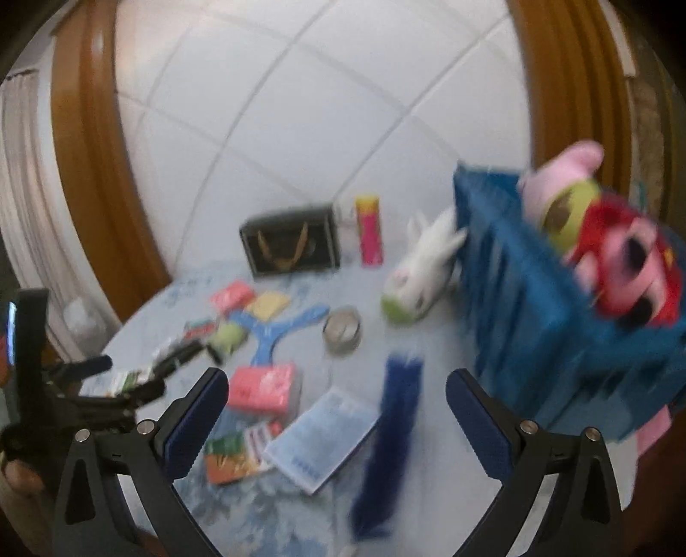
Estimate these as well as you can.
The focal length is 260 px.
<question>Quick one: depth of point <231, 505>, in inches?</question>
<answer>10.9</answer>
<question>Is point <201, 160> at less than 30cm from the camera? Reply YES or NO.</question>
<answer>NO</answer>
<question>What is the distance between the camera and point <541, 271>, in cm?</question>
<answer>15.6</answer>
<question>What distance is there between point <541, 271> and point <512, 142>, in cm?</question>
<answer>79.1</answer>
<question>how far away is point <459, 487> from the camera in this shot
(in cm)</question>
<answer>26.1</answer>
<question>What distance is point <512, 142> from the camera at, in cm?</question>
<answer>62.5</answer>
